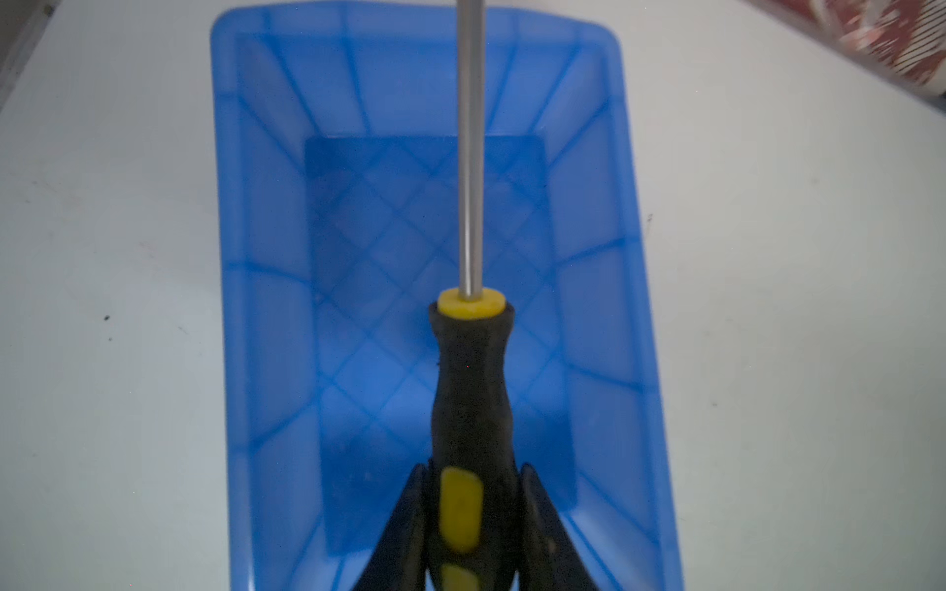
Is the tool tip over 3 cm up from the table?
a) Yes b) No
a) Yes
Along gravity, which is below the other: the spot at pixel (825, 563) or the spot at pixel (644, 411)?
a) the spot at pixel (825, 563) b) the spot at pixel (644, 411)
a) the spot at pixel (825, 563)
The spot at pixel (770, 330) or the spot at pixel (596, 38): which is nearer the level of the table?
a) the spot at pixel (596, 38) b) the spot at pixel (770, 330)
b) the spot at pixel (770, 330)
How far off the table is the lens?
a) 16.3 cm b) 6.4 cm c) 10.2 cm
a) 16.3 cm
